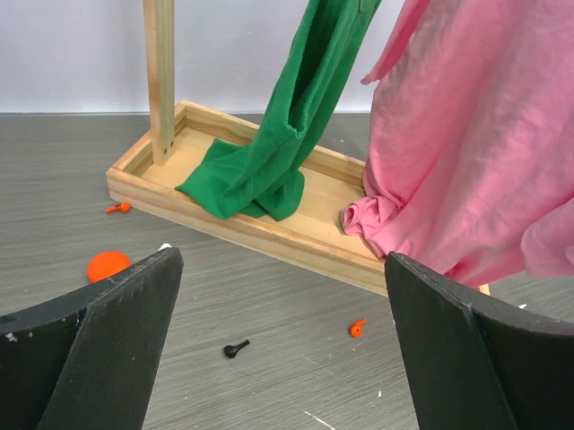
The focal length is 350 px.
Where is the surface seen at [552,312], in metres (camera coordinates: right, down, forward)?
(0.437, 0.158, 0.571)

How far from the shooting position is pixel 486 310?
3.28 inches

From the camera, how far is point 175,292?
144 mm

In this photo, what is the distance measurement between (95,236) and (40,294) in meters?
0.095

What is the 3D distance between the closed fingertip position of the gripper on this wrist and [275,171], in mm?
267

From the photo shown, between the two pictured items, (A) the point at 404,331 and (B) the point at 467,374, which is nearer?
(B) the point at 467,374

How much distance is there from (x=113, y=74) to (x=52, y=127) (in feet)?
0.459

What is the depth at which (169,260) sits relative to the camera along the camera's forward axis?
13.5 cm

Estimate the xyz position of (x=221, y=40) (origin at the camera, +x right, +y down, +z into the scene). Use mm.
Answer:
(-122, -329, 654)

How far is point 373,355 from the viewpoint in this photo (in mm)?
448

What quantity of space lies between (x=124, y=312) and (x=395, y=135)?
1.667 ft

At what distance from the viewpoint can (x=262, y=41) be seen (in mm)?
682

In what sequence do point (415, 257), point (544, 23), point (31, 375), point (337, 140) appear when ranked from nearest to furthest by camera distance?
point (31, 375), point (544, 23), point (415, 257), point (337, 140)

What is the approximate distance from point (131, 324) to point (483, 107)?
435mm

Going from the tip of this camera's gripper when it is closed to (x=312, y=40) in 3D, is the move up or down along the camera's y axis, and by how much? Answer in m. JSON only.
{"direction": "up", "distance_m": 0.167}

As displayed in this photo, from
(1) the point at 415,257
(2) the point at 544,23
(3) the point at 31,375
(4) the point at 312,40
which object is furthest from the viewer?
(1) the point at 415,257

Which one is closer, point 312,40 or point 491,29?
point 312,40

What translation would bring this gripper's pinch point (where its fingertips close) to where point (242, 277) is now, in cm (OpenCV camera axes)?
(-5.9, 6.6, 33.1)

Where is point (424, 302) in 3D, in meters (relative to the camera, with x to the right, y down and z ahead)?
(0.042, 0.027, 0.108)

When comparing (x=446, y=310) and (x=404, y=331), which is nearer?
(x=446, y=310)

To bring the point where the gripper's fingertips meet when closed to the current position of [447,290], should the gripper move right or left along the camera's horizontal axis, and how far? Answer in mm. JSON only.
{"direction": "right", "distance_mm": 47}

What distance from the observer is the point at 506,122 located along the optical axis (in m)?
0.371

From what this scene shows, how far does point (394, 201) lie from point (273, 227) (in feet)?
0.717

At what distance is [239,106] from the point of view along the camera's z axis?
77.0 cm

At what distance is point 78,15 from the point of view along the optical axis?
0.544 m

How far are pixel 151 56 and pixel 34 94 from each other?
0.311 meters

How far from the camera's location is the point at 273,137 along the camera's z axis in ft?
1.129
